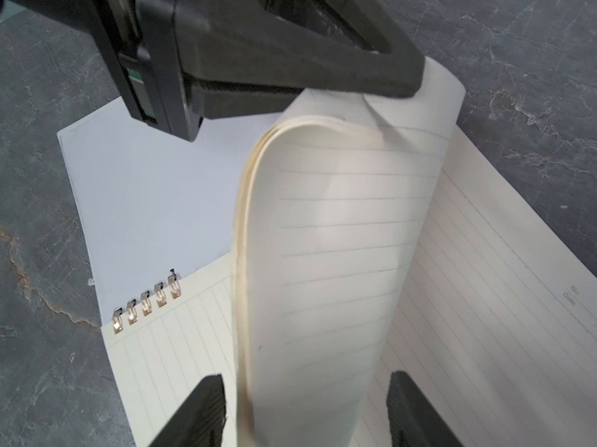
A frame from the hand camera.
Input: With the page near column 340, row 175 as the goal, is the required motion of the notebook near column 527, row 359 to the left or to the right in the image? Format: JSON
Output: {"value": "left"}
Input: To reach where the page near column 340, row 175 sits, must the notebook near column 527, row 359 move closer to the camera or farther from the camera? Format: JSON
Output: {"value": "closer"}
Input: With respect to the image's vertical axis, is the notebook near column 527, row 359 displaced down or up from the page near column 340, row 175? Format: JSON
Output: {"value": "down"}
